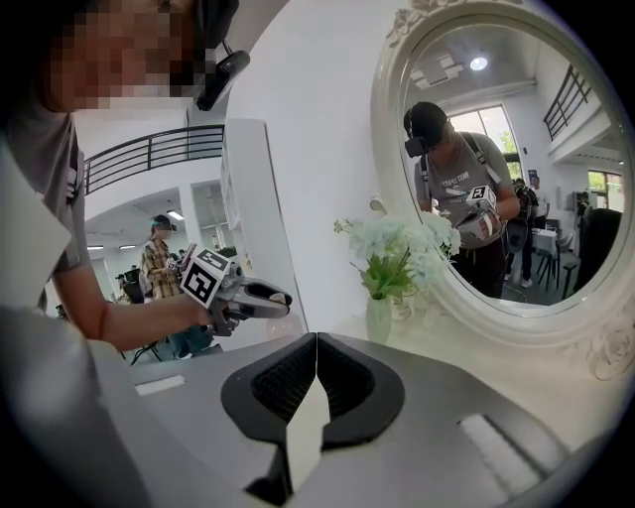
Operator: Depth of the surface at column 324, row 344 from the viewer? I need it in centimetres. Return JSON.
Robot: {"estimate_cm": 9.4}
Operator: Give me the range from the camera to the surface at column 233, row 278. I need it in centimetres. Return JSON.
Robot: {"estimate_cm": 25.0}
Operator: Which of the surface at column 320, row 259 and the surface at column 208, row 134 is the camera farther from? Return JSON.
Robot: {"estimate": "surface at column 208, row 134"}
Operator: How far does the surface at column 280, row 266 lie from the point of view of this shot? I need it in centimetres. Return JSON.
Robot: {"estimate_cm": 96.0}
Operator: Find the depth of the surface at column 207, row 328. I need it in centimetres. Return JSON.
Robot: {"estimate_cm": 23.6}
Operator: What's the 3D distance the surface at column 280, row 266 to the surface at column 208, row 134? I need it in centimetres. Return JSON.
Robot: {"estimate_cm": 384.8}
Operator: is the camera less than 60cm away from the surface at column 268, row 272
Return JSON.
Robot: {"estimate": false}
